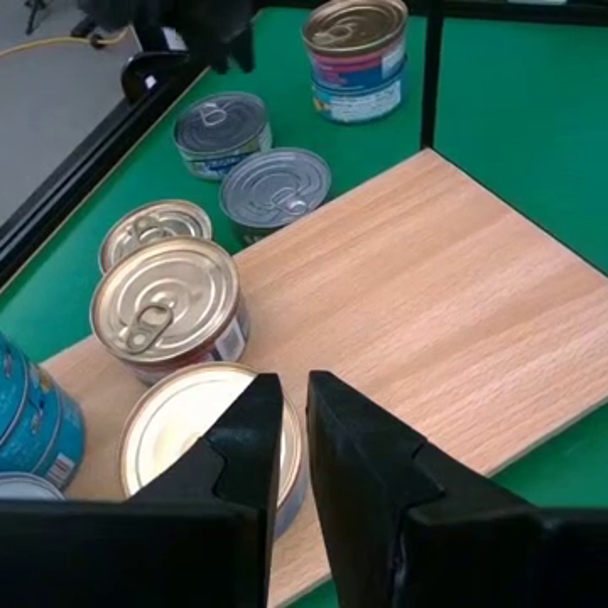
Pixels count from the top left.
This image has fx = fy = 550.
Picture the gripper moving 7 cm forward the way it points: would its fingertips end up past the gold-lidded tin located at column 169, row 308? No.
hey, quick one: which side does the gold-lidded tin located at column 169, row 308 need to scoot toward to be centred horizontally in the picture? Right.
